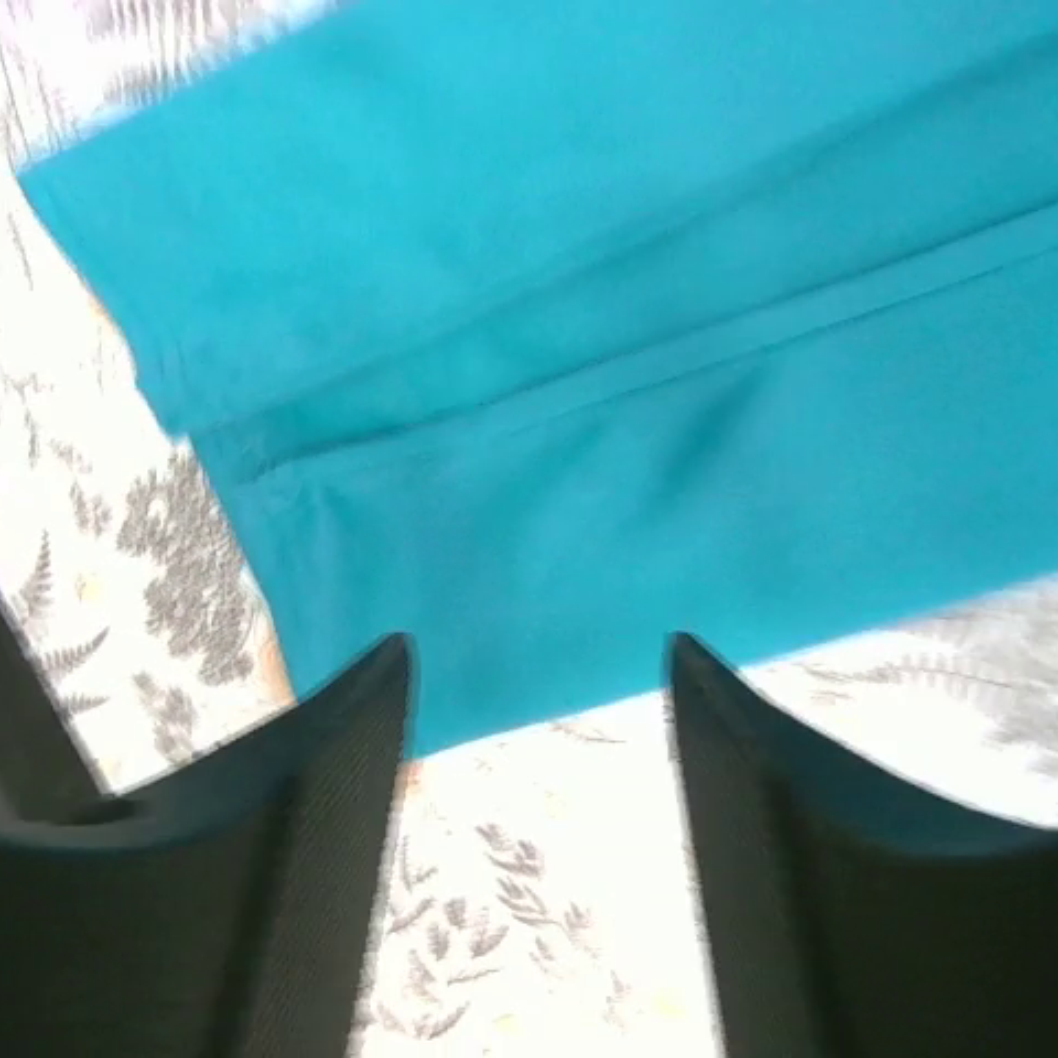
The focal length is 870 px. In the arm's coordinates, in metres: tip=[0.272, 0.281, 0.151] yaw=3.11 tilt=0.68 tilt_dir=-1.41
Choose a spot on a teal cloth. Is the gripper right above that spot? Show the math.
Teal cloth: pixel (571, 331)
Going straight down, the gripper lands at: (606, 514)
Offset right in the image ≈ -0.011 m
Offset up in the image ≈ 0.057 m
Image right, in the arm's axes = (cos(yaw), sin(yaw)) = (cos(3.11), sin(3.11)) = (-1.000, 0.032)
Image up, in the arm's axes = (-sin(yaw), cos(yaw)) = (-0.032, -1.000)
Move = offset right × image right + offset up × image up = -0.011 × (-1.000, 0.032) + 0.057 × (-0.032, -1.000) = (0.009, -0.057) m
Goal = tip + move = (0.272, 0.281) + (0.009, -0.057) = (0.281, 0.224) m
Distance to move = √(0.009² + (-0.057)²) = 0.058 m
Lined up (within 0.02 m)? 0.058 ≥ 0.02, so no
